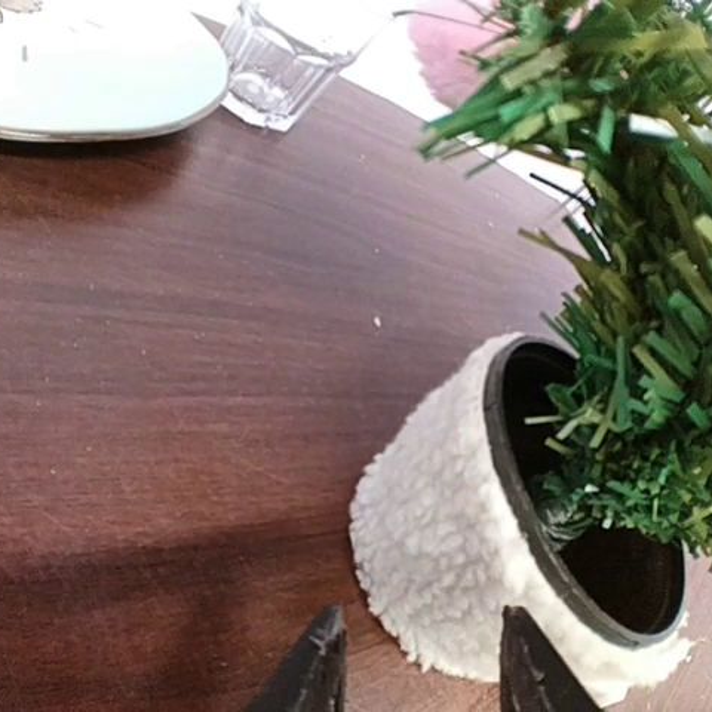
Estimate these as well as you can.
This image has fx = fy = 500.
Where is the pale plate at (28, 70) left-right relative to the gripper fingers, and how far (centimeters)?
left: 16.5 centimeters
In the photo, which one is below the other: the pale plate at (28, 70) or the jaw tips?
the jaw tips
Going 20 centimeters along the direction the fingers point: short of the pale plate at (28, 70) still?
no
